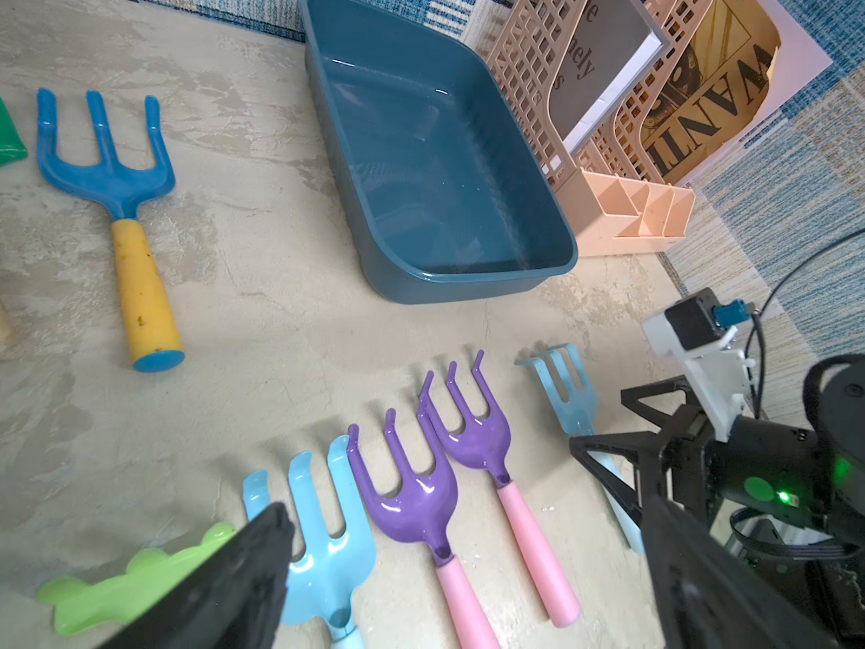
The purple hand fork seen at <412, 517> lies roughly 19 cm from the fingertips.
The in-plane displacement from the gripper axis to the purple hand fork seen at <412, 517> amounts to 5 cm left and 15 cm down.
